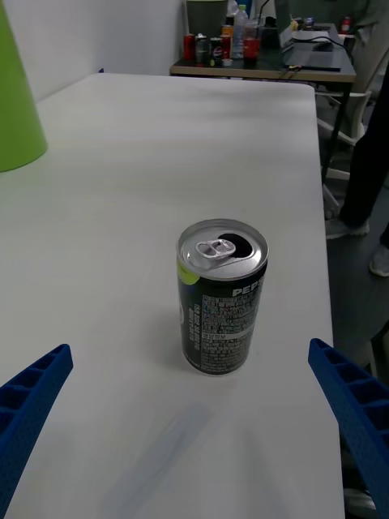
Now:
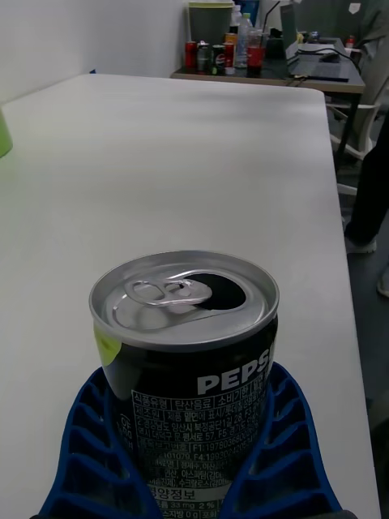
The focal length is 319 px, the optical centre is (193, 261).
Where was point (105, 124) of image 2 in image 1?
[122, 123]
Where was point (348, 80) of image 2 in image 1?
[340, 69]
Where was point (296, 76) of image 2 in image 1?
[290, 67]
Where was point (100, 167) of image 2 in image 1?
[125, 162]
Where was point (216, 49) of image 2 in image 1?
[214, 42]
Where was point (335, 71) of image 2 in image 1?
[328, 60]
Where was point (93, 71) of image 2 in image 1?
[102, 70]
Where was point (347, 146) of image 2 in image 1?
[339, 133]
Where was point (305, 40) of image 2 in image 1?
[299, 28]
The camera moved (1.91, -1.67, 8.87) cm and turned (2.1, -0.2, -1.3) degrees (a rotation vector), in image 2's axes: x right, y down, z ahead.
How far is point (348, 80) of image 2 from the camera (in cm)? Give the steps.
Same point in image 1: (340, 69)
Lens distortion: small
Corrected for the turn = (340, 69) rotated by (-2.1, 0.2, 1.3) degrees = (342, 88)
Disparity in y = 88 − 80 = 8 px, too small to triangulate
Depth ≈ 126.6 cm
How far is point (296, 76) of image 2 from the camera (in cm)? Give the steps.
Same point in image 1: (290, 67)
Lens distortion: small
Corrected for the turn = (290, 67) rotated by (-2.1, 0.2, 1.3) degrees = (293, 85)
Disparity in y = 85 − 76 = 9 px, too small to triangulate
Depth ≈ 132.5 cm
